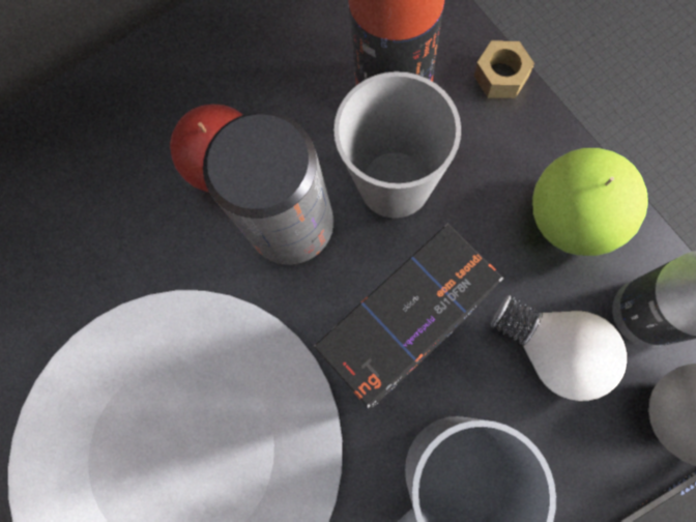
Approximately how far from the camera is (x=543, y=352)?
378 mm

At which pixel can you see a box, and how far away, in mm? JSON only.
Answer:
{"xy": [408, 315], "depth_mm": 261}

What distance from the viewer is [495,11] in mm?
1382

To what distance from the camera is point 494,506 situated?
1.295 ft

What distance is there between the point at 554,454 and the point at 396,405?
115mm

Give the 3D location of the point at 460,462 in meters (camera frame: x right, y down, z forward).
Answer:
(0.078, 0.140, 0.403)

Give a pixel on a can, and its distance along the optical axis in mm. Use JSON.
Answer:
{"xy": [270, 185], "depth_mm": 333}

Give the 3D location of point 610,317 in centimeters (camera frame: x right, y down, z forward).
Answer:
(19.4, 4.2, 42.4)

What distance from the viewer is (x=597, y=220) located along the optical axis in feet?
1.235

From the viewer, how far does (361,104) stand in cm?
38.9

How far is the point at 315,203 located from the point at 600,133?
3.702 feet

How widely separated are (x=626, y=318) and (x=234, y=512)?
30.2 cm

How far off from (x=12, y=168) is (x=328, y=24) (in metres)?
0.281

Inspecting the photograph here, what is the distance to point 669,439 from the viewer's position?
36.4 centimetres

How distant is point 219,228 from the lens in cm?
45.9

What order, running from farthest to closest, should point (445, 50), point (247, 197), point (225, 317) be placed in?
1. point (445, 50)
2. point (225, 317)
3. point (247, 197)

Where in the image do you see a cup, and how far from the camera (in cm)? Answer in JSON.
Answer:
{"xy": [397, 140], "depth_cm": 44.4}

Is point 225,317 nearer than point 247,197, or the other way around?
point 247,197

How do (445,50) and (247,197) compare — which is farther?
(445,50)

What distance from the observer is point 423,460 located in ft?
1.002
